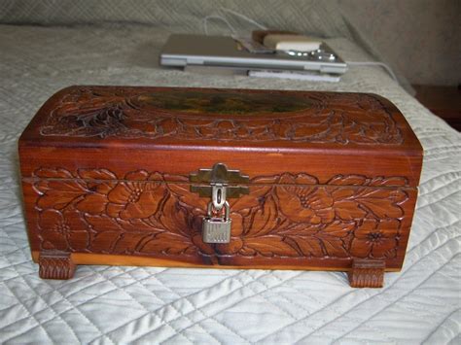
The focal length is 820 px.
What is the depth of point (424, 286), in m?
0.605
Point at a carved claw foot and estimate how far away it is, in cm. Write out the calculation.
Pixel: (55, 265)
Edge pixels: (38, 261), (75, 267)
Size in pixels = sqrt((75 - 38)^2 + (267 - 261)^2) = 37 px
Actual size ≈ 2.7 cm
Depth = focal length * actual size / size in pixels = 820 * 2.7 / 37 = 59.8 cm
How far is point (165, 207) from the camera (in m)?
0.605
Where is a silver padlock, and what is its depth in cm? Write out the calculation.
Pixel: (217, 225)
Edge pixels: (212, 242), (226, 201)
Size in pixels = sqrt((226 - 212)^2 + (242 - 201)^2) = 43 px
Actual size ≈ 3.2 cm
Depth = focal length * actual size / size in pixels = 820 * 3.2 / 43 = 61.0 cm
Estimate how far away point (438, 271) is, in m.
0.619
